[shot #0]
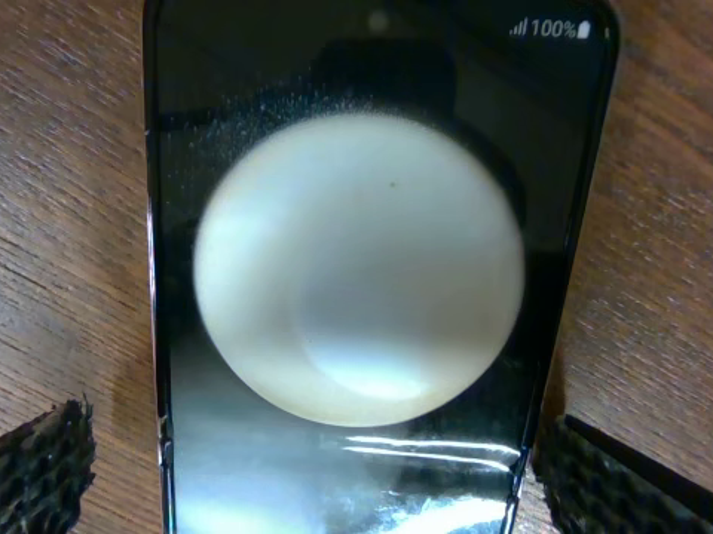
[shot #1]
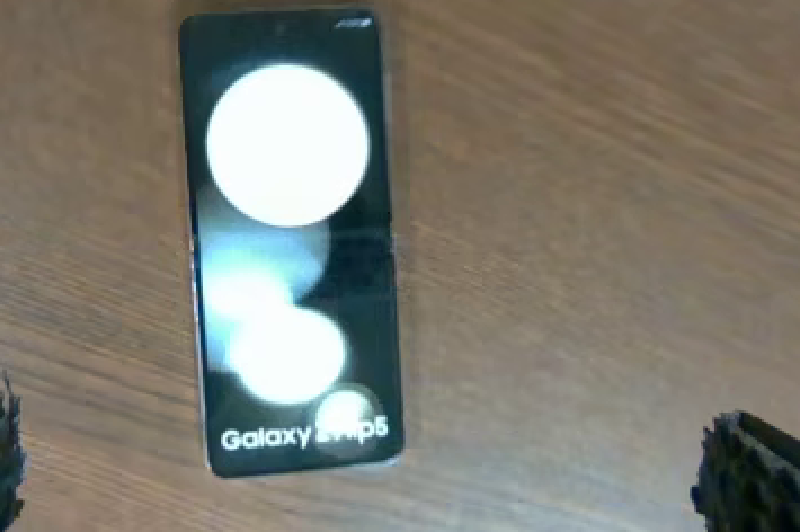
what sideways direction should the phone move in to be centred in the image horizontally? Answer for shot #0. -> Left
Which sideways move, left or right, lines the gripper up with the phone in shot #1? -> Left
